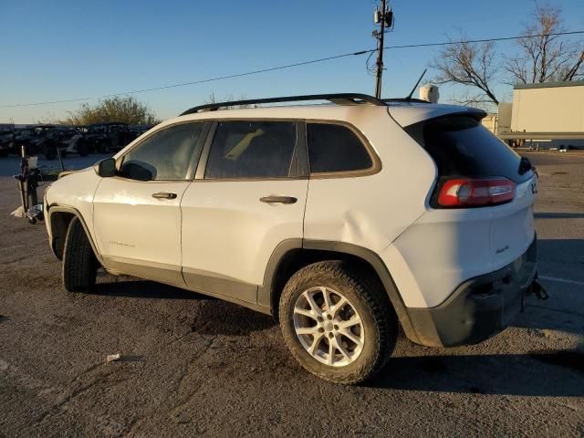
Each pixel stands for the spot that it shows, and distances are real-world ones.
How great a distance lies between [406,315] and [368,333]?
0.27 metres

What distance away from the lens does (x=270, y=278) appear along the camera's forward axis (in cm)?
331

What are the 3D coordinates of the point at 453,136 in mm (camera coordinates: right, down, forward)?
(994, -507, 2988)

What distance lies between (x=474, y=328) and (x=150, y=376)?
82.6 inches

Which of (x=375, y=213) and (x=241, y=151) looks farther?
(x=241, y=151)

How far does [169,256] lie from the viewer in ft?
12.9

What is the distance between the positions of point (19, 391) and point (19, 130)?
30.1m

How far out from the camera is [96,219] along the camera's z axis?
442 cm

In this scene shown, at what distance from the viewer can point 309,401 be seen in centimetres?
296

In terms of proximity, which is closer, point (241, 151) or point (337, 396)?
point (337, 396)

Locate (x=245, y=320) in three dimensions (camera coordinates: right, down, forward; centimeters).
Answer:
(-41, 88, 421)

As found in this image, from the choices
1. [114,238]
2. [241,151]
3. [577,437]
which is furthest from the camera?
[114,238]

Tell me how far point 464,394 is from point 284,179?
5.82ft

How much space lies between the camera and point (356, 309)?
296 cm

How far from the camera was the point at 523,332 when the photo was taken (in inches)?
150

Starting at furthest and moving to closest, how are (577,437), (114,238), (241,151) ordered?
(114,238) > (241,151) > (577,437)

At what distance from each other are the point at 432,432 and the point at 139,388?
5.95 ft

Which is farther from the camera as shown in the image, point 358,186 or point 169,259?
point 169,259

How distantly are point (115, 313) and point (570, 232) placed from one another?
21.2ft

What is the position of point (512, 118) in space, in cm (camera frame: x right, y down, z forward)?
(1342, -614, 2964)

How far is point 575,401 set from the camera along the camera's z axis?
2.89 meters

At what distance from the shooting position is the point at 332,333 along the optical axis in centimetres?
313

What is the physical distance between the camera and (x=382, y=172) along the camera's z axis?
9.44 ft
